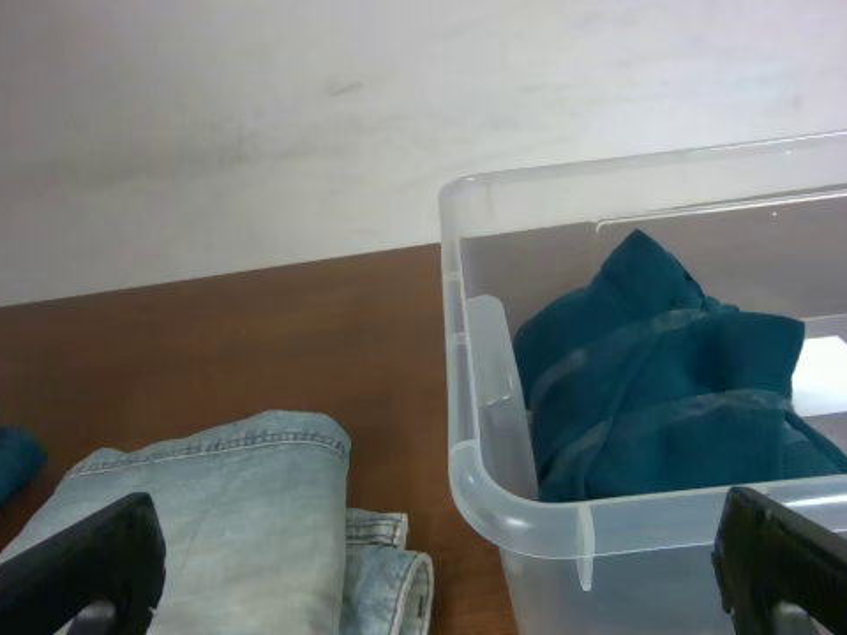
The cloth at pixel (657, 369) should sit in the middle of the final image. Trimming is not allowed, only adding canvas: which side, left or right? right
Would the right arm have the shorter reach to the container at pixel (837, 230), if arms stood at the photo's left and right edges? yes
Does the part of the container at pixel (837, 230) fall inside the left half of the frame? no
